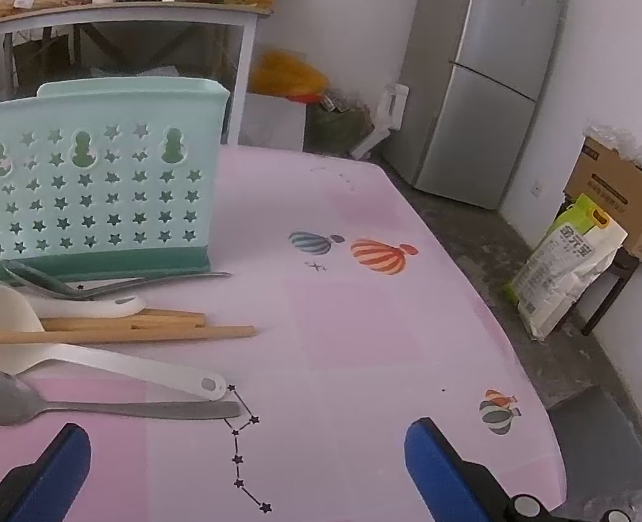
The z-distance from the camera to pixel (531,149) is 1.960m.
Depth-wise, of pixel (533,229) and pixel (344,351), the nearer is pixel (344,351).
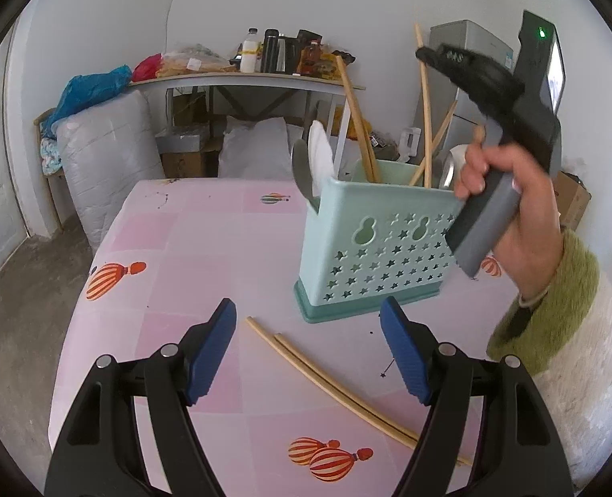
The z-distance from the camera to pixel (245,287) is 0.251m.
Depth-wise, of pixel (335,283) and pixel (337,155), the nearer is pixel (335,283).
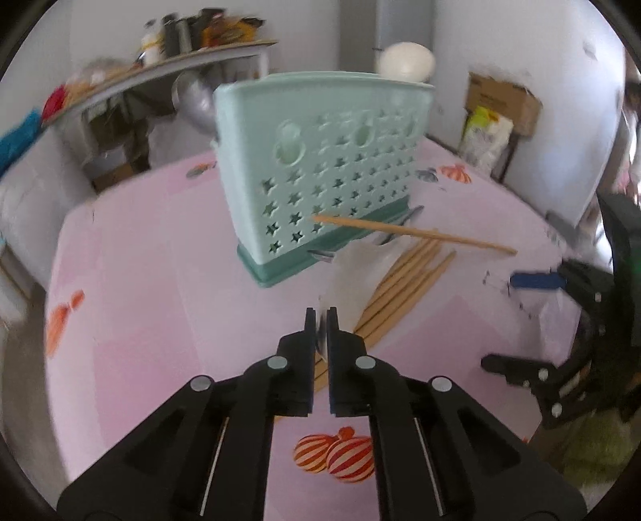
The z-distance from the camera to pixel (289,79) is 0.103m.
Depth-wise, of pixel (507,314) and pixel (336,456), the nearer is pixel (336,456).
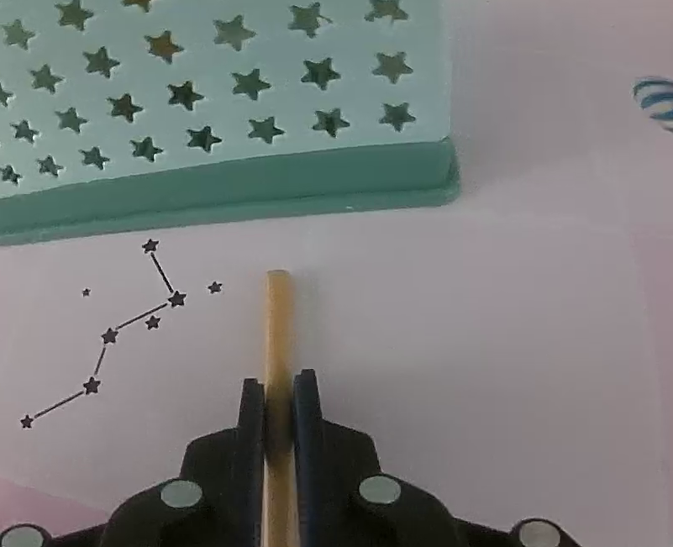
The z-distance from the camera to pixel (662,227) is 0.158m.
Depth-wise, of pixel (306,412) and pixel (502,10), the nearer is pixel (306,412).
